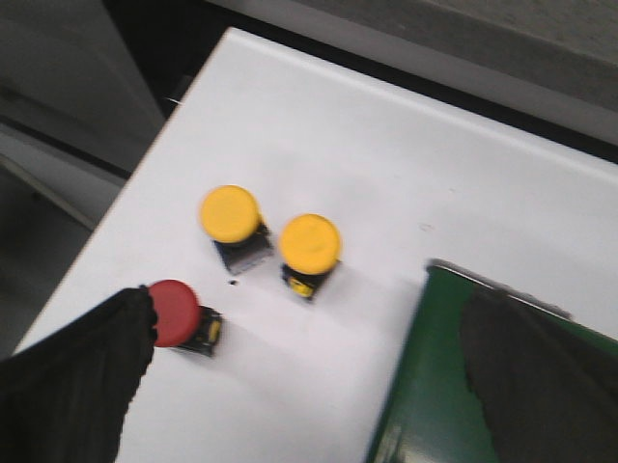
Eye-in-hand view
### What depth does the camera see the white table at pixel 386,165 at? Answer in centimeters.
39.0cm

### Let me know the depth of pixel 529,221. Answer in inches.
14.4in

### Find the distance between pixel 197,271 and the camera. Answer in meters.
0.355m

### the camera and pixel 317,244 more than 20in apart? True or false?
False

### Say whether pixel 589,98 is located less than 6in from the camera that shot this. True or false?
False

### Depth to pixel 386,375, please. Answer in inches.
12.7in

